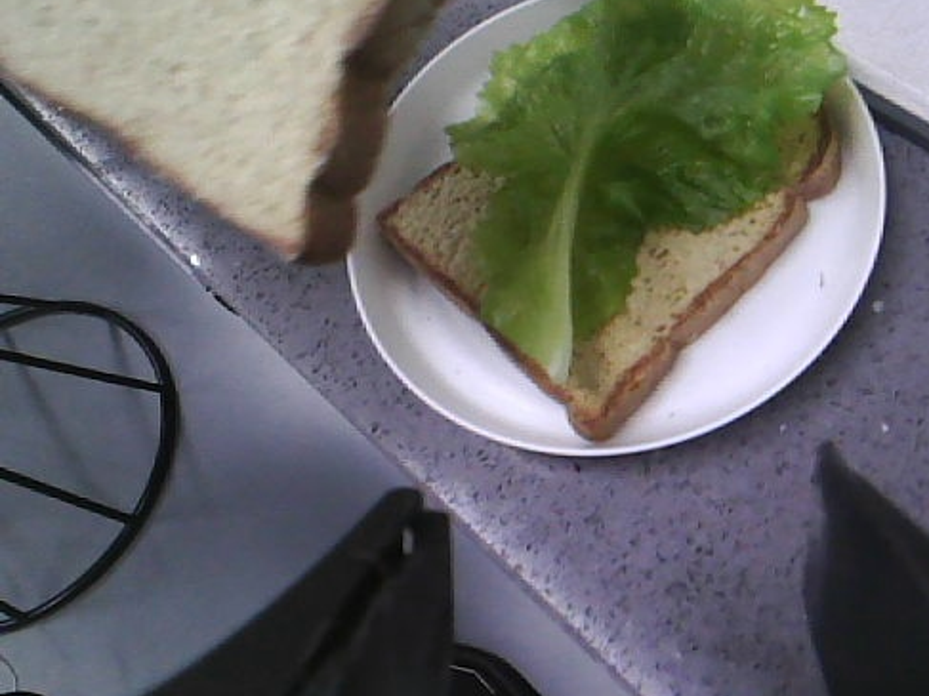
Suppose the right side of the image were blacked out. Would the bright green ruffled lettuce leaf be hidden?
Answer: yes
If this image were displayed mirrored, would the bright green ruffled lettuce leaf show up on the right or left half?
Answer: left
